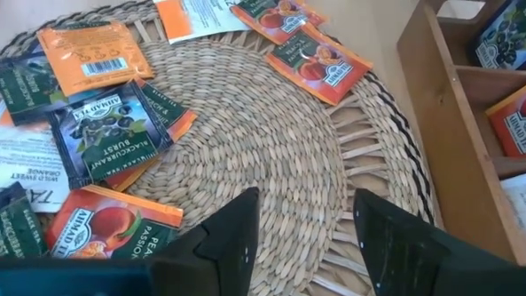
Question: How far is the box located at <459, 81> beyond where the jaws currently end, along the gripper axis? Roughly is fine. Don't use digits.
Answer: twelve centimetres

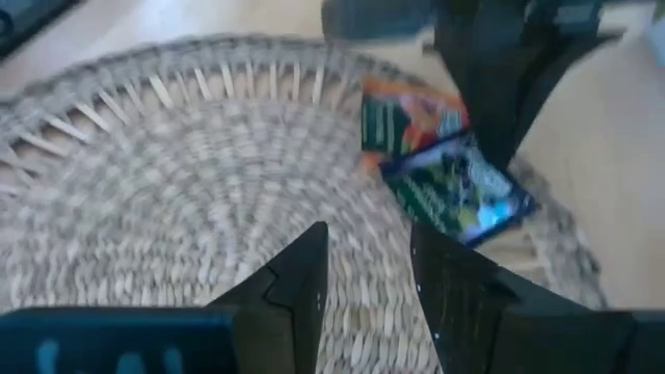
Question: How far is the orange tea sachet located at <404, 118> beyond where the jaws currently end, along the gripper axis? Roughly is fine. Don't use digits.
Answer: twelve centimetres

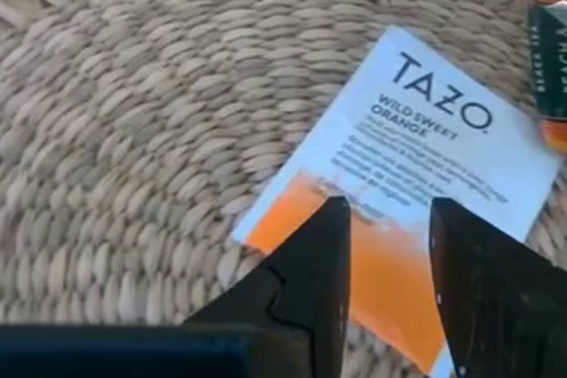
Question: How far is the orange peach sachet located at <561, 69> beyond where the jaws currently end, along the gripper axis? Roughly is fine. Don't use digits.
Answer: six centimetres

